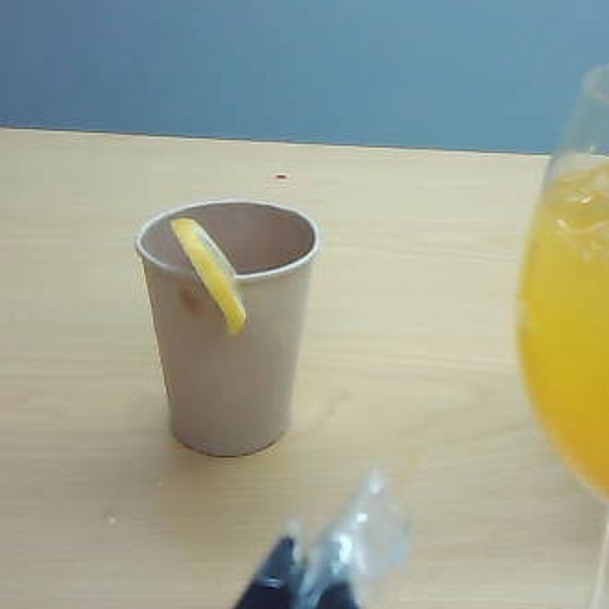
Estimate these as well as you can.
Prompt: What's the approach distance from the fingertips to the lemon slice at column 211, row 262? I need it in cm. Tell me briefly.
Response: Still 18.2 centimeters.

Prompt: Operator check: the lemon slice at column 211, row 262 left or right of TCP? Tell me briefly.
Response: I'd say left.

